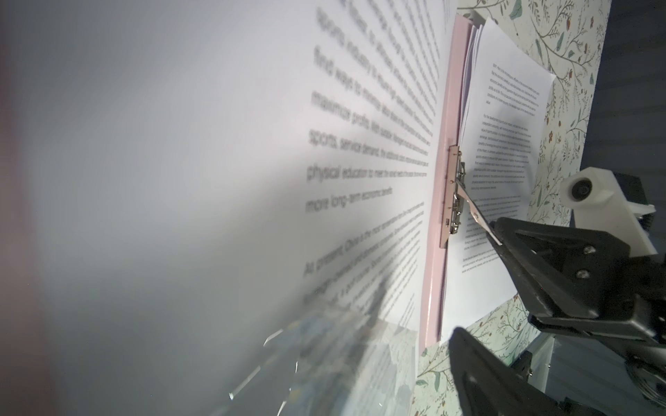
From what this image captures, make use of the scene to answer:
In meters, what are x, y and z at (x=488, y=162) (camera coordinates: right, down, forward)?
(0.179, -0.049, 0.270)

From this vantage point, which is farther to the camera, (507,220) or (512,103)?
(512,103)

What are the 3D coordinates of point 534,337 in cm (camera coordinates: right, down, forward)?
(42.4, 25.5, 49.2)

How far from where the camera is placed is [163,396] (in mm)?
63

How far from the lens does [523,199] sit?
0.349 metres

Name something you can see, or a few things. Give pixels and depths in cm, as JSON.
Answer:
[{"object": "silver clip", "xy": [451, 195], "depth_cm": 23.0}]

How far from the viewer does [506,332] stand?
396 mm

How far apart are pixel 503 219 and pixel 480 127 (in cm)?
10.4

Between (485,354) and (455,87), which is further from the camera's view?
(455,87)

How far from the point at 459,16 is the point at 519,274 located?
213 millimetres

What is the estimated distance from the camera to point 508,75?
26.6 cm

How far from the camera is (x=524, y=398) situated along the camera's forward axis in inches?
2.43

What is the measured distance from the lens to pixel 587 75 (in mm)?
425

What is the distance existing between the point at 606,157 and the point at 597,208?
48.2 cm

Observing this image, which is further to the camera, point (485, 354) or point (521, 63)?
point (521, 63)

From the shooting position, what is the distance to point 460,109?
22.4cm

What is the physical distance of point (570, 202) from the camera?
227mm

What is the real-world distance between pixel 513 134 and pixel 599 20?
1.164ft
